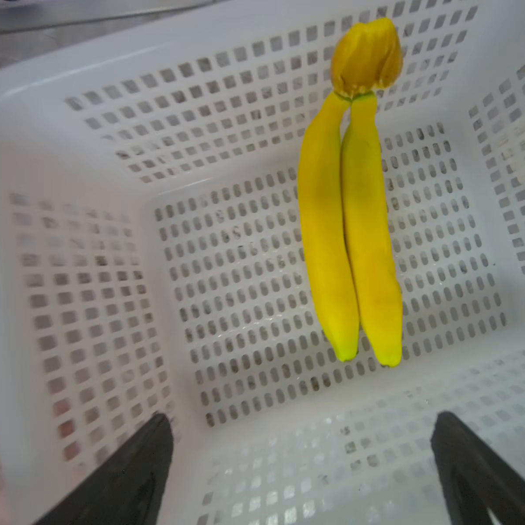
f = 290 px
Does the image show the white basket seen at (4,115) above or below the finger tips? above
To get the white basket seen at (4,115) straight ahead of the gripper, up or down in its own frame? up
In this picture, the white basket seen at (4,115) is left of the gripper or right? left
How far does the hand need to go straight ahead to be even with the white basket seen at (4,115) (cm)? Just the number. 10.0
